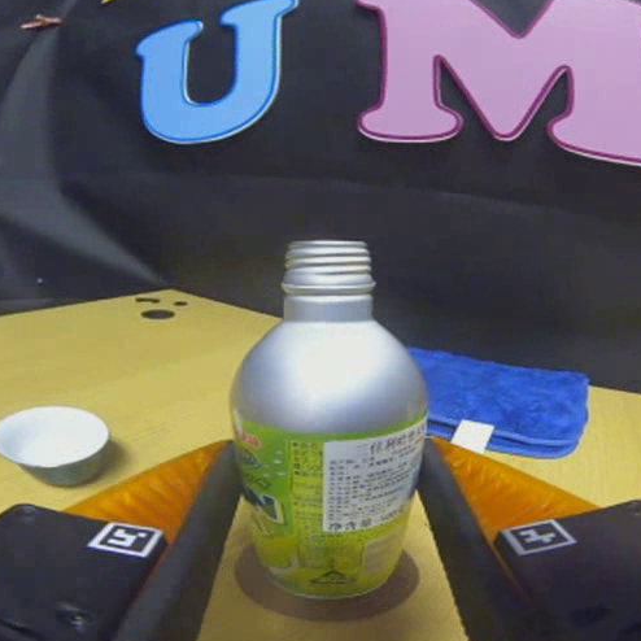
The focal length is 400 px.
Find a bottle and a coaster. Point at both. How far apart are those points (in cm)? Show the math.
Bottle: at (327, 430), depth ≈ 10.1 cm
Coaster: at (391, 592), depth ≈ 14.9 cm
Offset across the image ≈ 13.1 cm
Depth offset = 14.9 - 10.1 = 4.8 cm
Total distance = √(offset across the image² + depth offset²) = √(13.1² + 4.8²) = 14.0 cm
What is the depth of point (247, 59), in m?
0.403
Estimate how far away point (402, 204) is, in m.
0.431
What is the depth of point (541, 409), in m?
0.334
